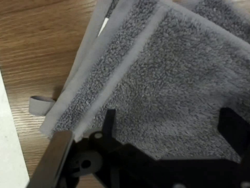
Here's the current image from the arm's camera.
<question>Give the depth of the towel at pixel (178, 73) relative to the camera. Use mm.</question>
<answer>165 mm or so.</answer>
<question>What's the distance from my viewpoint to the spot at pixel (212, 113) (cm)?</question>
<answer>I'd estimate 16 cm.</answer>
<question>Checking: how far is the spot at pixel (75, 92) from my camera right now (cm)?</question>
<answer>About 20 cm from the camera.</answer>
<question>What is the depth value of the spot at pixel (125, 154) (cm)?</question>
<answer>The depth is 9 cm.</answer>
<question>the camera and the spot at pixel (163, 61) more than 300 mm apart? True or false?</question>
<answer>False.</answer>
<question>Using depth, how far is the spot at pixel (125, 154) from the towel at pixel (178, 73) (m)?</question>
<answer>About 0.10 m.</answer>
